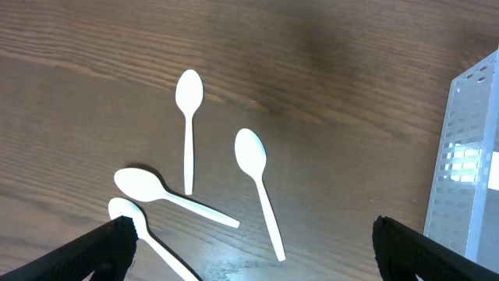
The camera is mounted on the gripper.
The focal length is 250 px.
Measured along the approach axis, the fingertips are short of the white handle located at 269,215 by 6.7 inches.
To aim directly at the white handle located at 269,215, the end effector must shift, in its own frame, down.
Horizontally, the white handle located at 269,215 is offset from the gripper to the right.
